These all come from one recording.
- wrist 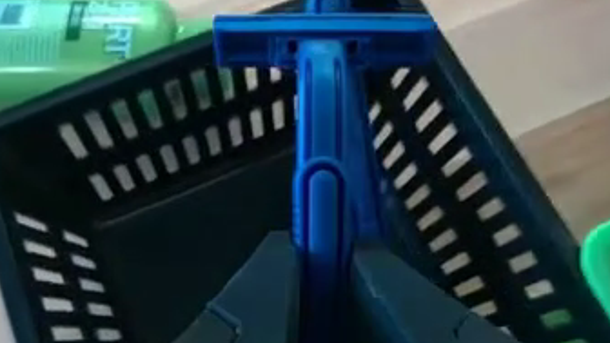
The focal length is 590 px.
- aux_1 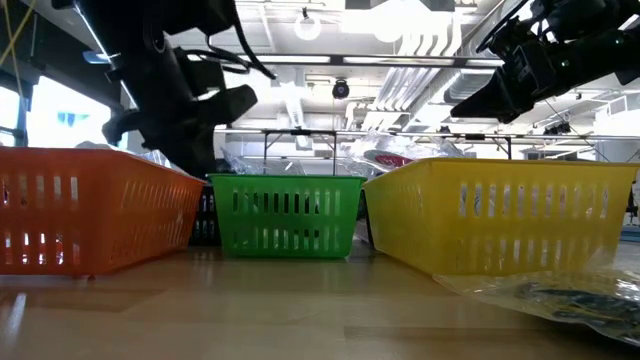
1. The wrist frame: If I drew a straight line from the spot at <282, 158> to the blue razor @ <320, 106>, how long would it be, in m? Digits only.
0.078
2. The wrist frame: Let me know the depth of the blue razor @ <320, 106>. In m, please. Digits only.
0.103
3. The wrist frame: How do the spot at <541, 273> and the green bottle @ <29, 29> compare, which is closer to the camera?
spot at <541, 273>
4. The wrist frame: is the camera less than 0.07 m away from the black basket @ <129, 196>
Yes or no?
No
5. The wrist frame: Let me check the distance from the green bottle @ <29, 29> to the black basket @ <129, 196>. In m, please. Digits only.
0.056
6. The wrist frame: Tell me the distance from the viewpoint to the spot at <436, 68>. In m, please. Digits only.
0.138
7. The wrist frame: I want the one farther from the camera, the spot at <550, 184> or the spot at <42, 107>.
spot at <550, 184>
